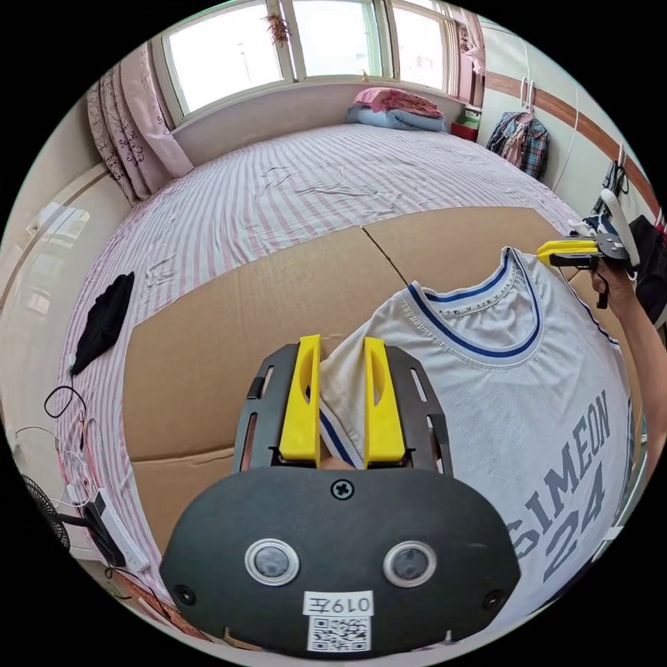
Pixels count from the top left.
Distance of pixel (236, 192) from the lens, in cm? It's roughly 58.9 cm from the lens.
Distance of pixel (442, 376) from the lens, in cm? It's roughly 21.7 cm from the lens.
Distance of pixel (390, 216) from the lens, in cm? It's roughly 42.3 cm from the lens.
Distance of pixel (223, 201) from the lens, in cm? It's roughly 57.0 cm from the lens.
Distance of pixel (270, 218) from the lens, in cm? It's roughly 46.2 cm from the lens.
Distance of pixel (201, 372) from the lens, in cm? It's roughly 25.3 cm from the lens.
